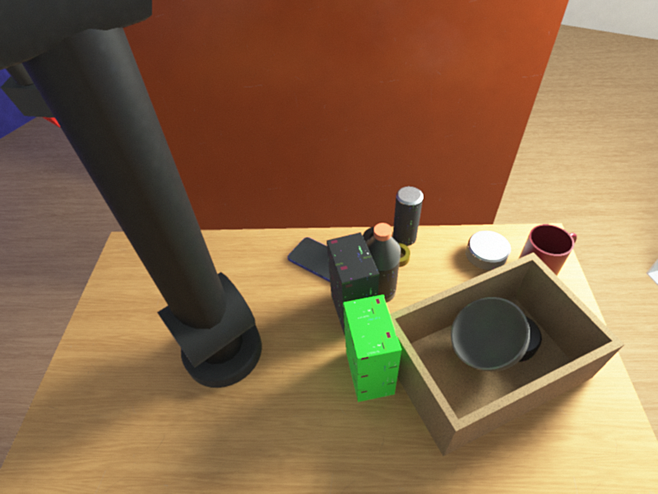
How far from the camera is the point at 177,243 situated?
518 mm

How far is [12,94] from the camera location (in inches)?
30.17

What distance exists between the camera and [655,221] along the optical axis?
204.1 cm

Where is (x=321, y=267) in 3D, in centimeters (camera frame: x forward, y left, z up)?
(92.5, 1.7, -4.3)

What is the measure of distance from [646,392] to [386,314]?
1.410 m

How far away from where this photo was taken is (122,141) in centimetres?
39.6

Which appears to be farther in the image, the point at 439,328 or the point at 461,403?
the point at 439,328

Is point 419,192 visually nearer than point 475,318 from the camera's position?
No

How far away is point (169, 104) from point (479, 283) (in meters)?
0.920

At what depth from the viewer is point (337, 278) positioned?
0.731 metres

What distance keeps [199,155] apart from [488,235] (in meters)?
0.849

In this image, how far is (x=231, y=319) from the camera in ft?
2.271

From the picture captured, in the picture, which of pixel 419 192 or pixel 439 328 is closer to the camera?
pixel 439 328

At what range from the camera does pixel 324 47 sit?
1043 mm

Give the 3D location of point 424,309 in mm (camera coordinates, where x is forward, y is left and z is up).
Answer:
(729, -160, -104)

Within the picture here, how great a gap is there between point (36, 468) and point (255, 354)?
38.4 cm

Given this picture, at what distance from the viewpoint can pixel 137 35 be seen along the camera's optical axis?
1.033m
